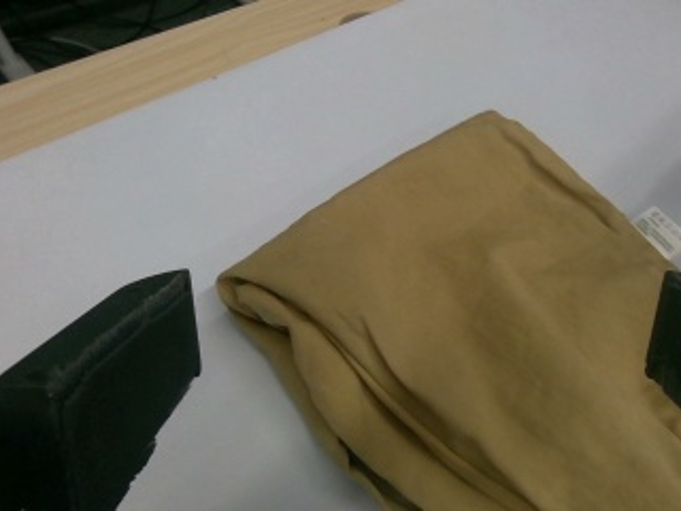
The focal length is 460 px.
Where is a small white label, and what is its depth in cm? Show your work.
Position in the image: (667, 237)
Endpoints: (644, 213), (680, 250)
Span in the image = √((680 − 644)² + (250 − 213)²) = 52 px
Physical span ≈ 2.3 cm
Depth = focal length × physical span / span in the image = 460 × 2.3 / 52 = 20.3 cm
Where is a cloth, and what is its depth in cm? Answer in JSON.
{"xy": [445, 305], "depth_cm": 19.3}
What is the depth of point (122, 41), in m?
1.402
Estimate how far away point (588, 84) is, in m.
0.319
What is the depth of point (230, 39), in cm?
34.8
